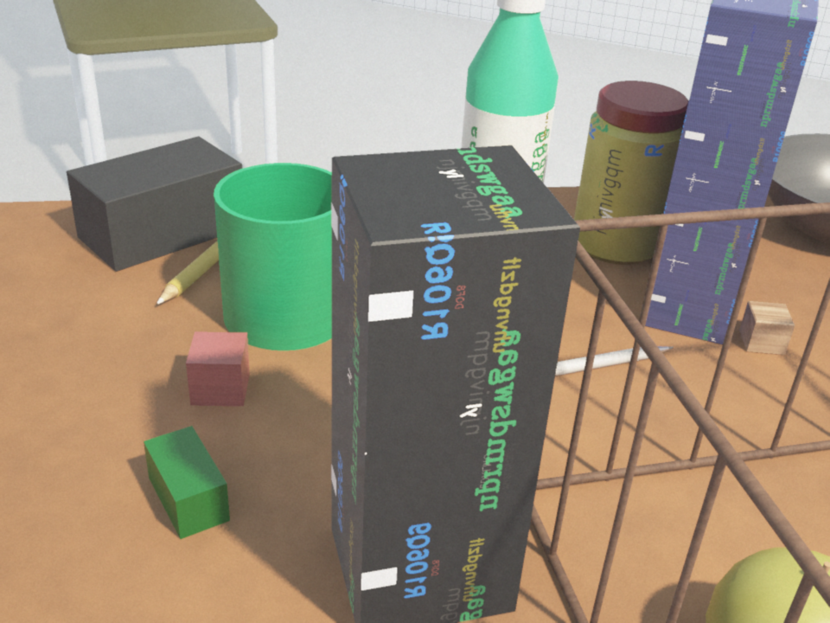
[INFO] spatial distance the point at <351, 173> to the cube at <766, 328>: 0.350 metres
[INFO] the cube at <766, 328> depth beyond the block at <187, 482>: 0.142 metres
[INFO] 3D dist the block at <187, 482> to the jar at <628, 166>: 0.357 metres
